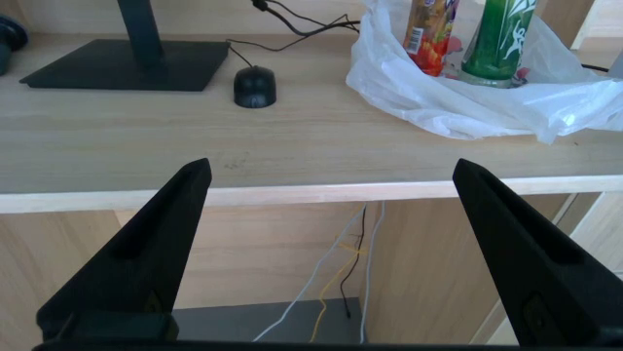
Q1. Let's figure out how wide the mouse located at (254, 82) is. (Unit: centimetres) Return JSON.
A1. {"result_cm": 4.8}

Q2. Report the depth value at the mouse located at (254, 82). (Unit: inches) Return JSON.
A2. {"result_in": 14.3}

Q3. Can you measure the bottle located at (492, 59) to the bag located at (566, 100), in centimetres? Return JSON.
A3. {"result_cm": 19.6}

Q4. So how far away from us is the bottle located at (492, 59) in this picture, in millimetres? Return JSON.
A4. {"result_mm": 405}

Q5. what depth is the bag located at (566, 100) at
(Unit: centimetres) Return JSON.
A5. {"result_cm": 23.9}

